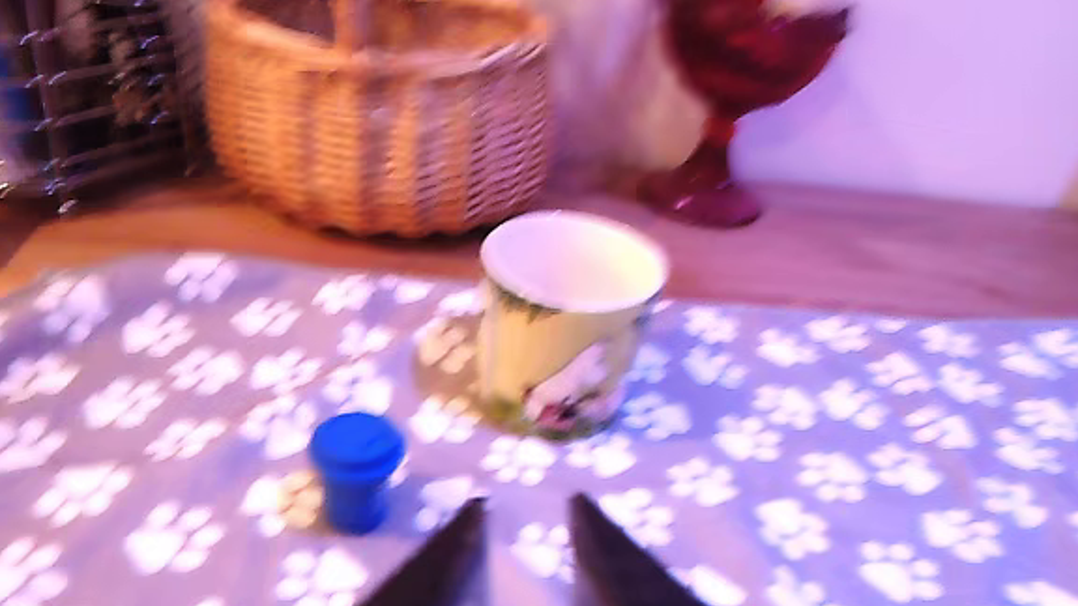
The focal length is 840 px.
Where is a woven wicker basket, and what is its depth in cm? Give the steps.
Pixel: (378, 105)
Edges: (204, 58), (549, 58)
Span in the image = 549 - 204 = 345 px
True span ≈ 20.3 cm
Depth = focal length × true span / span in the image = 840 × 20.3 / 345 = 49.4 cm
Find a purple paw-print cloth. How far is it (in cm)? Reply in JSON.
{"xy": [822, 494], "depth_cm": 37.8}
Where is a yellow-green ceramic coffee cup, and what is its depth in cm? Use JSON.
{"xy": [569, 322], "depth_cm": 34.6}
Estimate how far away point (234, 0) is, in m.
0.520
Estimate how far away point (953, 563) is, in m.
0.352
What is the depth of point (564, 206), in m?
0.602
